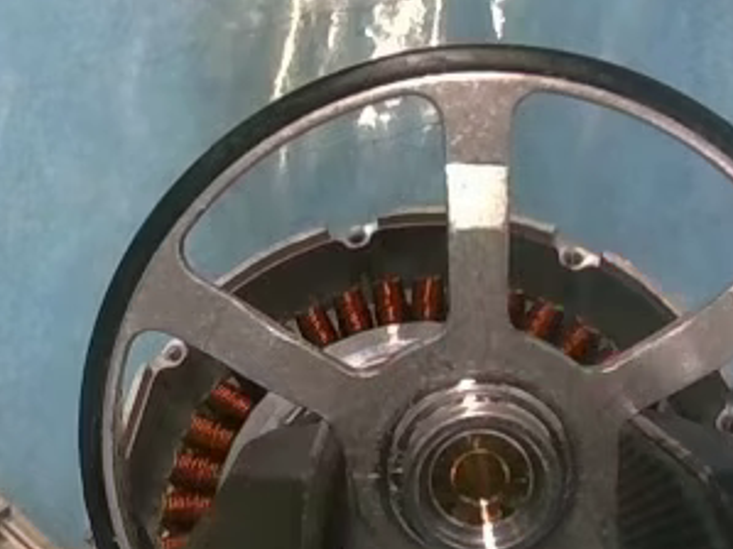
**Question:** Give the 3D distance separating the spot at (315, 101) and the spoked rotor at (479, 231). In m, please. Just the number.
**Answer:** 0.023

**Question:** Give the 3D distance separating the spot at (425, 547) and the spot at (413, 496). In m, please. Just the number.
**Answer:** 0.006

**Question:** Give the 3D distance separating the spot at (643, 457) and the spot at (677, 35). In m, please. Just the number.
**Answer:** 0.142

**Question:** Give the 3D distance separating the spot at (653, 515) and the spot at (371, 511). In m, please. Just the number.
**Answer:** 0.030

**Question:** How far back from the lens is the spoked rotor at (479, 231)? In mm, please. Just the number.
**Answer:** 104

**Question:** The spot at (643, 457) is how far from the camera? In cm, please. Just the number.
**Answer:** 8.9

